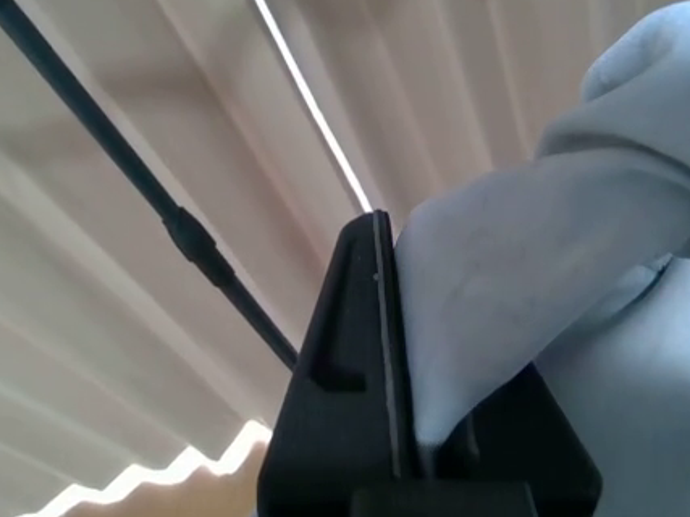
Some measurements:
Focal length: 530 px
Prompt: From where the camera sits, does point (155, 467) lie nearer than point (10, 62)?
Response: No

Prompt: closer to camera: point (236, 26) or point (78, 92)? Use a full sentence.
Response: Of the two, point (236, 26) and point (78, 92), the one nearest the camera is point (78, 92).

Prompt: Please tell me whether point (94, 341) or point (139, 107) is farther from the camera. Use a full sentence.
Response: Of point (94, 341) and point (139, 107), the one with the larger depth is point (94, 341).

